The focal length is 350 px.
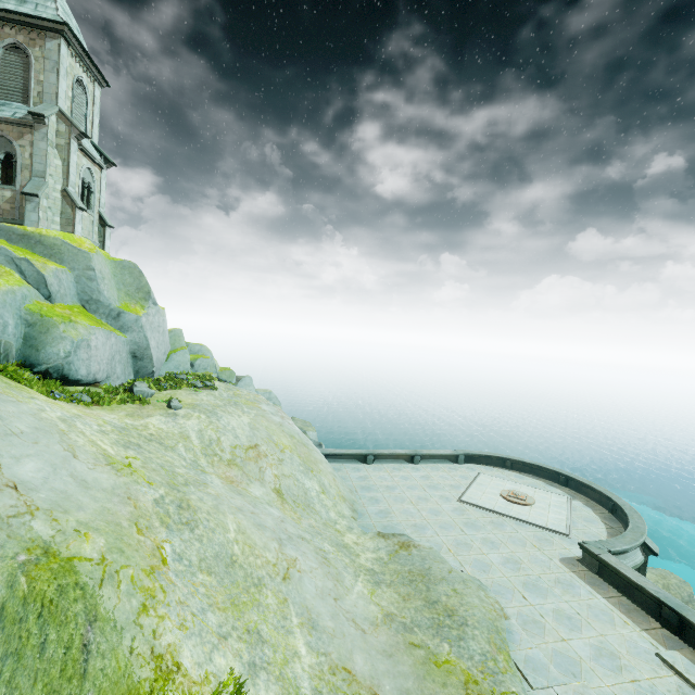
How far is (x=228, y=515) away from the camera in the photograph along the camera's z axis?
10719mm

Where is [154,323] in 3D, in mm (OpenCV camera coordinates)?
(-11189, -1418, 20172)

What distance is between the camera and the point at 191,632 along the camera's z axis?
7023mm

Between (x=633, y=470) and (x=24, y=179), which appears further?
(x=633, y=470)

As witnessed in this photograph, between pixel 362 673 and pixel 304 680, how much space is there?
1.69 meters

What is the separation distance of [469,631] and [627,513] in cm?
1422

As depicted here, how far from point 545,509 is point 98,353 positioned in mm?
25269

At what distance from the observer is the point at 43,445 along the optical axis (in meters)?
8.06

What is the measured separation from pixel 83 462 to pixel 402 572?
37.9ft

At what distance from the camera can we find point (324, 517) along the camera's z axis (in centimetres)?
1627

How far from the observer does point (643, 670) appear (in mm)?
10578

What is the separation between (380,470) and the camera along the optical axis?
24.6m

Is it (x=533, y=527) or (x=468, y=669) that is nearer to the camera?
(x=468, y=669)

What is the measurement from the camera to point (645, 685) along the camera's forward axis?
10.1 meters

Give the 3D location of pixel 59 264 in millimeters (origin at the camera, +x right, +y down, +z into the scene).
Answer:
(-14157, -4079, 17062)

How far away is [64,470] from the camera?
786 cm

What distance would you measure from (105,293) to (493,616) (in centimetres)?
2206

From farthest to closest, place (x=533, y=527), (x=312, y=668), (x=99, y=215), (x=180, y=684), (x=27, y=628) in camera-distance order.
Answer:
(x=99, y=215) → (x=533, y=527) → (x=312, y=668) → (x=180, y=684) → (x=27, y=628)

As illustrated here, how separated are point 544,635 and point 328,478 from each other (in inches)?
430

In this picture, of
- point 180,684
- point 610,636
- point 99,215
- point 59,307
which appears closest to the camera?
point 180,684

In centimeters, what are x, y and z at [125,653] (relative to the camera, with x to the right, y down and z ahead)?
(-381, 524, 596)

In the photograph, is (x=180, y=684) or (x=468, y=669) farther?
(x=468, y=669)

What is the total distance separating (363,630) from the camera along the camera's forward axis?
1027 centimetres
